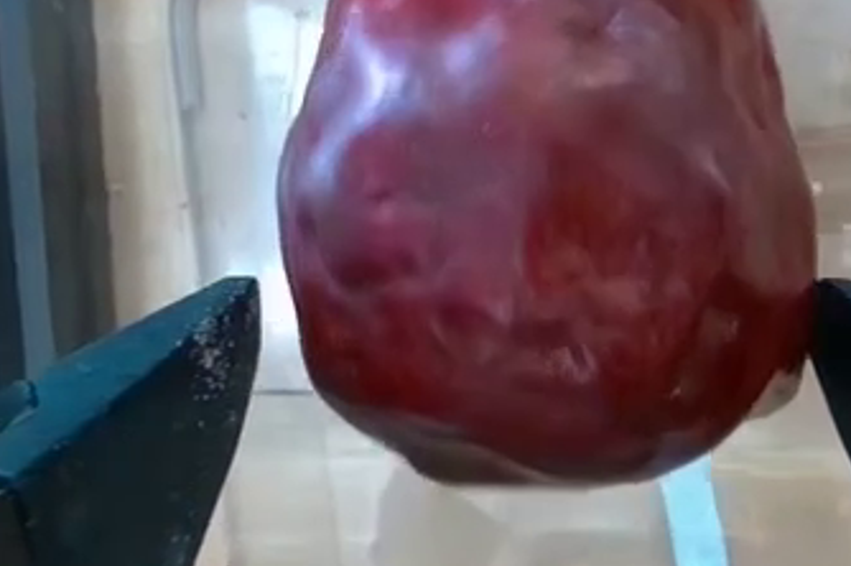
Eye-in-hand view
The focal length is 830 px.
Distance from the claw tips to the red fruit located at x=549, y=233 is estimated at 1 inch.
